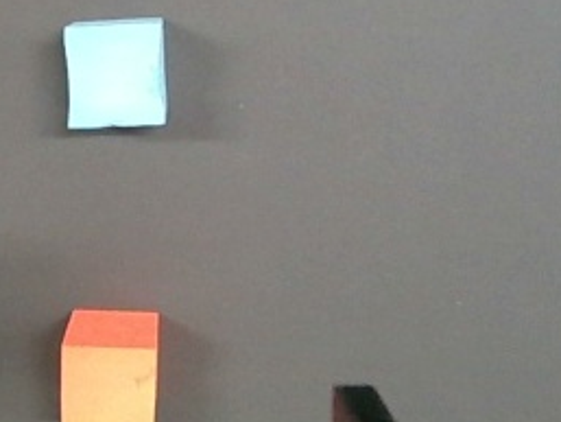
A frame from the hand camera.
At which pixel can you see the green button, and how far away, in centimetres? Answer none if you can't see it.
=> none
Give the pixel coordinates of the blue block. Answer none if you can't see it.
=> (118, 73)
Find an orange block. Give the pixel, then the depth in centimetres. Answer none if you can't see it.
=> (112, 374), 54.7 centimeters
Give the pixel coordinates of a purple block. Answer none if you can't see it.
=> none
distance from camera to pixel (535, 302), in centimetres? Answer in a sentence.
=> The camera is 62.8 centimeters from pixel (535, 302).
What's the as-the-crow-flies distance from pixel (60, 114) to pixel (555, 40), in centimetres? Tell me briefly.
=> 33.0 centimeters or so.
